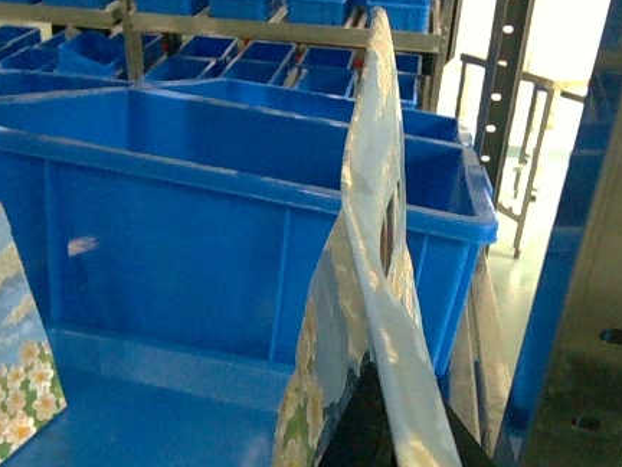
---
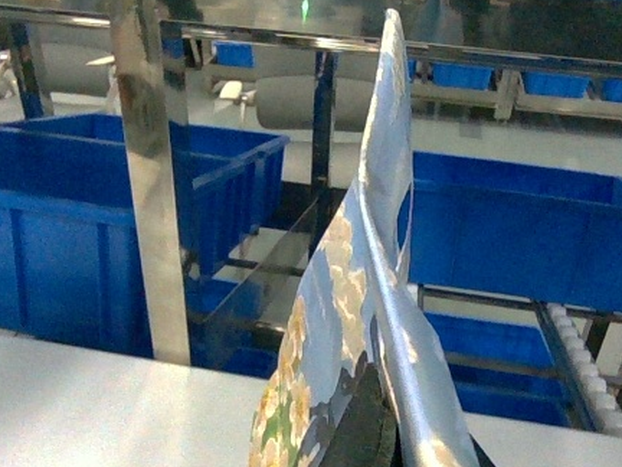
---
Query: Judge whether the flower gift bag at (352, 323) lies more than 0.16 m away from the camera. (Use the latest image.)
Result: No
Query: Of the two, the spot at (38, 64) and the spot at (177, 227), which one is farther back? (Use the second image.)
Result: The spot at (38, 64)
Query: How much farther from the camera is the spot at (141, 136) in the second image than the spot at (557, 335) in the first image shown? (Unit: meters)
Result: 0.207 m
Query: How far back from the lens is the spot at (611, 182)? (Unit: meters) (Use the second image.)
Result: 1.084 m
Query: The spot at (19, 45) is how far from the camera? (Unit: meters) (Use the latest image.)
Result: 1.217 m
